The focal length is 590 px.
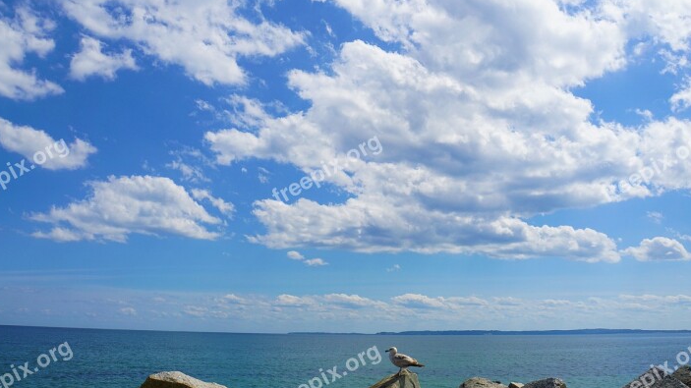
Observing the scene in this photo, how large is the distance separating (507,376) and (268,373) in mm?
23046

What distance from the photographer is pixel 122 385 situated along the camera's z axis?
141ft

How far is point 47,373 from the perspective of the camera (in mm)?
51758

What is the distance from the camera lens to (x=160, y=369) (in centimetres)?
6176

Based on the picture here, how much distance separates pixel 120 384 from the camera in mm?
43615

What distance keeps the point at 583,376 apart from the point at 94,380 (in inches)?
1659

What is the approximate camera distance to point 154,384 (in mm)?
12489

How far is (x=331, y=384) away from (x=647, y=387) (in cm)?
3056

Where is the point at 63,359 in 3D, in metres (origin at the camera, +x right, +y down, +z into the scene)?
(-34.74, 20.37, 72.79)

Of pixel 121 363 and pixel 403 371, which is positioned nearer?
pixel 403 371

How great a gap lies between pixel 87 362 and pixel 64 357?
1203cm

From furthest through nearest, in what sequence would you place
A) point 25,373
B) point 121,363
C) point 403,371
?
point 121,363 > point 25,373 > point 403,371

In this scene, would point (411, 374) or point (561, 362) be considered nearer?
point (411, 374)

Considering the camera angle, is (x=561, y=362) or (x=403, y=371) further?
(x=561, y=362)

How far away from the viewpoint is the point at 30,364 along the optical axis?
65186mm

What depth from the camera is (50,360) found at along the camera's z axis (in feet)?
224

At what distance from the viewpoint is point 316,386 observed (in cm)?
4164

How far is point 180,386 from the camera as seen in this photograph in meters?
12.4

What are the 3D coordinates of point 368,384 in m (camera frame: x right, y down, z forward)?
(1.63, 13.73, 42.29)

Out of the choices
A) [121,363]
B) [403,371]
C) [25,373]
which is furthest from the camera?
[121,363]

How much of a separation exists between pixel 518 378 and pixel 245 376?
25.1 meters

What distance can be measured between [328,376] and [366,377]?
4748 millimetres

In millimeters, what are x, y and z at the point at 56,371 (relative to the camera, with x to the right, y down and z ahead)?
(-26482, 16330, 54160)
